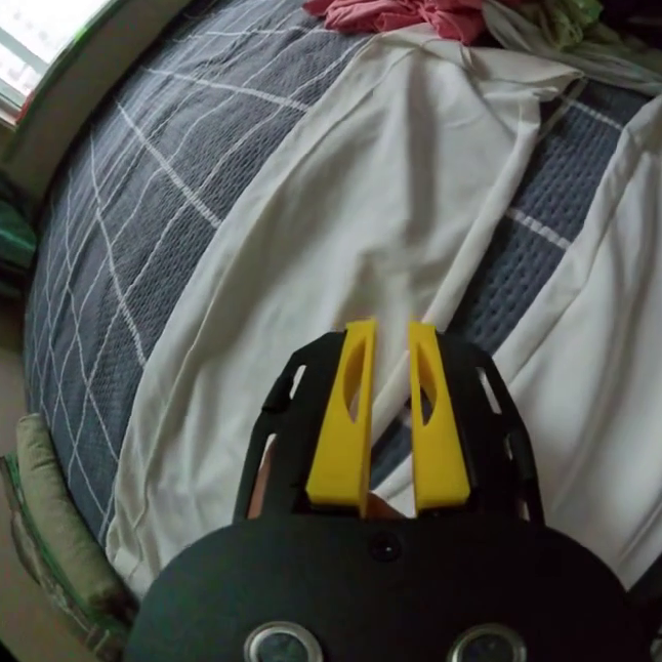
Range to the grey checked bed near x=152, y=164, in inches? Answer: Around 17.7 in
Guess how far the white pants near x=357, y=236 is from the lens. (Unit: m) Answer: Around 0.249 m
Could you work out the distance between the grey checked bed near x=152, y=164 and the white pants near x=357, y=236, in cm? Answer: Around 48.6 cm
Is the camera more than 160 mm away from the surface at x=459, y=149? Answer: Yes
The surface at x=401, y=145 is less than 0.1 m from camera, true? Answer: No
